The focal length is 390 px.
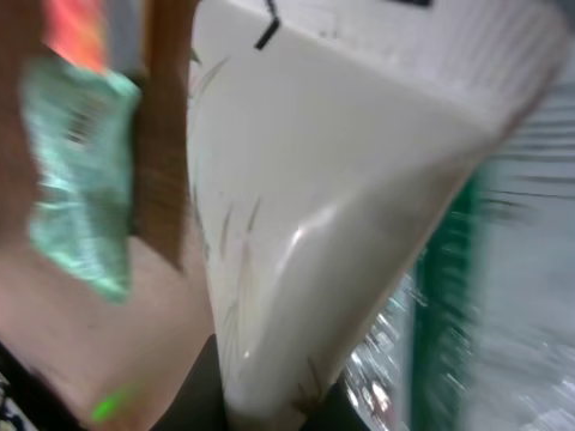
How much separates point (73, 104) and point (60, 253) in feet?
0.278

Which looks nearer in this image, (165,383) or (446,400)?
(446,400)

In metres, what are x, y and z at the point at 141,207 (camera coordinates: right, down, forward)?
(-0.085, -0.005, 0.221)

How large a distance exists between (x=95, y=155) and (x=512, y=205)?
0.560 ft

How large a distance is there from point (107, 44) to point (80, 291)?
20.8 centimetres

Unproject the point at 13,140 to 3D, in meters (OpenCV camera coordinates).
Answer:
(-0.210, -0.057, 0.280)

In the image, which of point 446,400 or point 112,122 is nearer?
point 446,400

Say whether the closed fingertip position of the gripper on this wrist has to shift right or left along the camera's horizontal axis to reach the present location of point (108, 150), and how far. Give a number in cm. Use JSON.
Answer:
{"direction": "left", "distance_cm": 7.8}

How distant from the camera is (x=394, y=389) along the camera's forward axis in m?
0.152

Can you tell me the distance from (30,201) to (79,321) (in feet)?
0.348

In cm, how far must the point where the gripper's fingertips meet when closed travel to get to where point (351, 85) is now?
7.3

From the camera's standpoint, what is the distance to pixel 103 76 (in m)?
0.180

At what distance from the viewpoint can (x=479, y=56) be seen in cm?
9.9

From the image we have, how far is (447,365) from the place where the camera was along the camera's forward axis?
0.451ft

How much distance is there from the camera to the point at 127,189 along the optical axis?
210mm

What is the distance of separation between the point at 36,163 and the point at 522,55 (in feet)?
0.981

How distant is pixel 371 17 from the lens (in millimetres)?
106

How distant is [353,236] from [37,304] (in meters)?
0.375

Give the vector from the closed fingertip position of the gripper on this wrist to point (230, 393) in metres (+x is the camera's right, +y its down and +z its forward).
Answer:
(-0.002, -0.005, -0.030)

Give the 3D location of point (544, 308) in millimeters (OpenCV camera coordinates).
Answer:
(73, 26, 116)

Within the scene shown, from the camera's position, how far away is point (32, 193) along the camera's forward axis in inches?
11.33

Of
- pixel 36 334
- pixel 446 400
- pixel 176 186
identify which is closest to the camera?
pixel 446 400

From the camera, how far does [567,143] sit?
0.114 metres

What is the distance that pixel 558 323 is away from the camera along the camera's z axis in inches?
4.56

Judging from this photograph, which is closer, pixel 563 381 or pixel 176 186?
pixel 563 381

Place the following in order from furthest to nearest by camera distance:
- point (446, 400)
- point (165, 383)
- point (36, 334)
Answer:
point (36, 334) → point (165, 383) → point (446, 400)

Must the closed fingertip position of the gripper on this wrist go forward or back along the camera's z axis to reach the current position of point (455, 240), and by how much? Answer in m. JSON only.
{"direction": "forward", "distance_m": 0.030}
